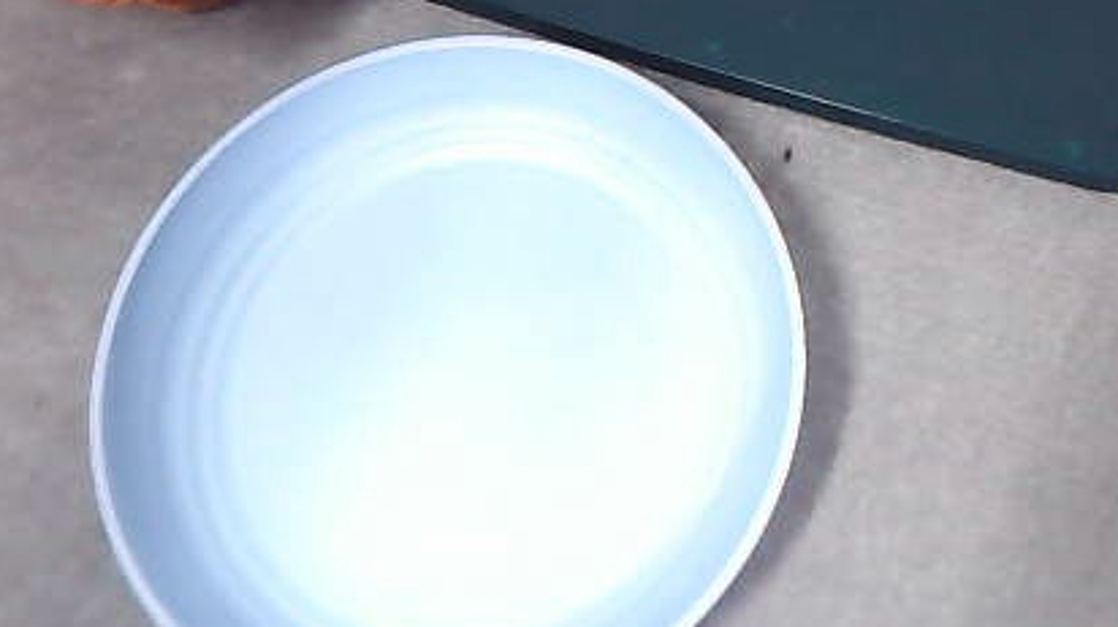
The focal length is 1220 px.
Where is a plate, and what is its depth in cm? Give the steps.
Location: (449, 384)
Endpoints: (104, 329), (792, 444)
Size in the image = √((792 - 104)² + (444 - 329)²) = 698 px
Physical size ≈ 19.5 cm
Depth = focal length · physical size / size in the image = 1220 · 19.5 / 698 = 34.1 cm
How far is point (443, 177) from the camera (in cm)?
37.2
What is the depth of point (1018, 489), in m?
0.330
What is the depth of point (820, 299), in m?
0.349
